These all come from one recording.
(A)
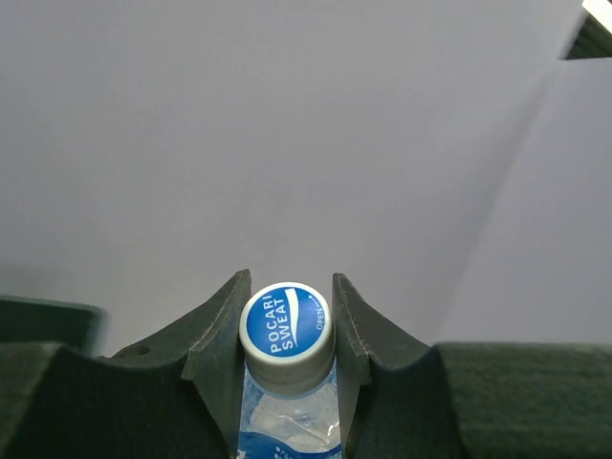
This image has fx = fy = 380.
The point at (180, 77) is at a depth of 53.7 cm.
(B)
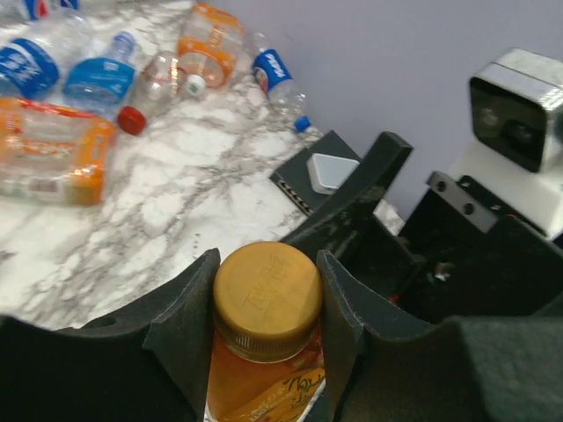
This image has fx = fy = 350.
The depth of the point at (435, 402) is 3.9 cm.
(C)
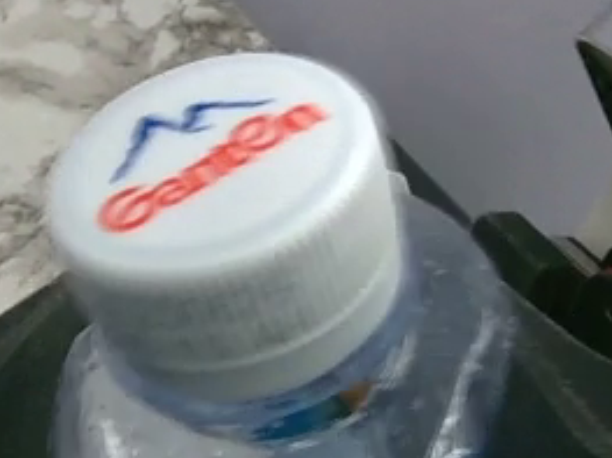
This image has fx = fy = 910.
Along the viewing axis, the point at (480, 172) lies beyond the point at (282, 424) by 65.1 cm.
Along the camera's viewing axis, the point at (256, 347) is 8.5 cm out.
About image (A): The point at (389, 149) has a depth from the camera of 69.9 cm.
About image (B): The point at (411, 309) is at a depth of 19.6 cm.
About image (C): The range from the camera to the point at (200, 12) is 72.8 cm.
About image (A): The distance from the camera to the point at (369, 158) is 69.0 cm.
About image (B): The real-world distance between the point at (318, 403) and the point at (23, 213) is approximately 43.6 cm.
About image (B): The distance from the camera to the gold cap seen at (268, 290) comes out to 11.8 cm.
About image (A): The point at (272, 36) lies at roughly 56.5 cm from the camera.
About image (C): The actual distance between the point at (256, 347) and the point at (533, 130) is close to 64.6 cm.
